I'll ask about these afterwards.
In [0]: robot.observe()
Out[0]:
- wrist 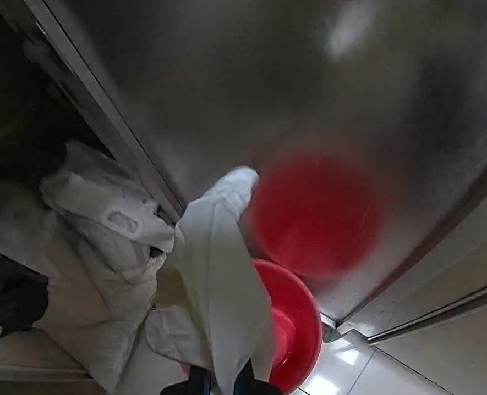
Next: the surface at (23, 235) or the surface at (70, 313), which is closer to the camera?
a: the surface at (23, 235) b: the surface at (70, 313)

a

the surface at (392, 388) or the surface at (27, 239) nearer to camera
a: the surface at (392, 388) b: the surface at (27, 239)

b

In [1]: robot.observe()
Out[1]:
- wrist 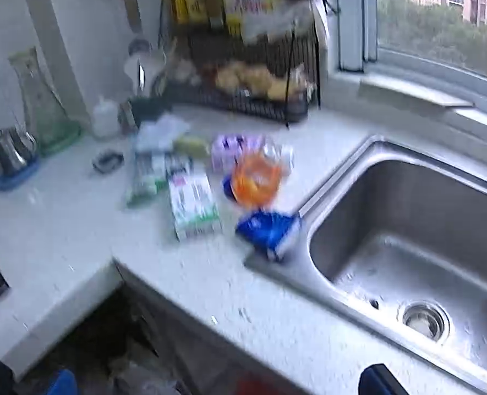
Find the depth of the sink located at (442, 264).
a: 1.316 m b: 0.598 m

b

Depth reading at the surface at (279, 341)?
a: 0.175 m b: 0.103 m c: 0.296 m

c

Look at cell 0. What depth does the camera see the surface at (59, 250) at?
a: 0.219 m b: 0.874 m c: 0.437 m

c

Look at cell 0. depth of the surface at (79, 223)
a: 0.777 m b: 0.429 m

b

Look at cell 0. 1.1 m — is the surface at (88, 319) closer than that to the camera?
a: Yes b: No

a

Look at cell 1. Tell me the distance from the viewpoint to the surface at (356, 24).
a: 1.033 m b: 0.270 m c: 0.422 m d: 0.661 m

d

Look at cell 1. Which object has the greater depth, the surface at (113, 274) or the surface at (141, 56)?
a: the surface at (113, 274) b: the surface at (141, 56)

b

